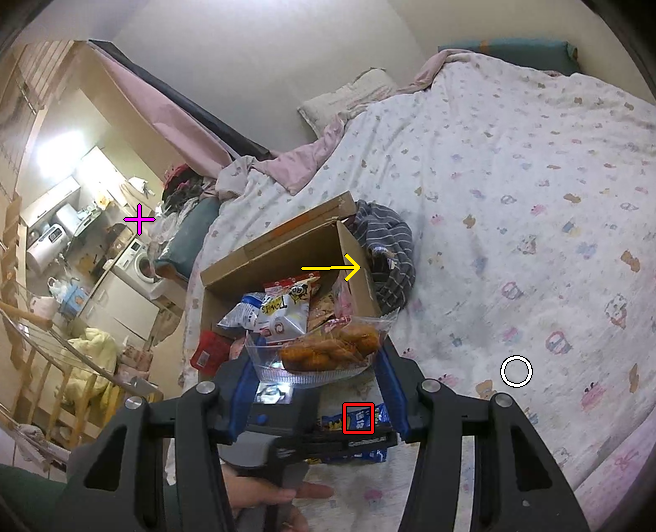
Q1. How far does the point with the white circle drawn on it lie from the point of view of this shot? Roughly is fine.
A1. About 175 millimeters

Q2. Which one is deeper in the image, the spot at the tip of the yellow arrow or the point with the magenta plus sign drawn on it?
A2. The point with the magenta plus sign drawn on it

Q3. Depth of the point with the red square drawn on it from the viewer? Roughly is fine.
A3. About 259 millimeters

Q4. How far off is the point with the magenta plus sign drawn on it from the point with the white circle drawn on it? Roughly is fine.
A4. About 3482 millimeters

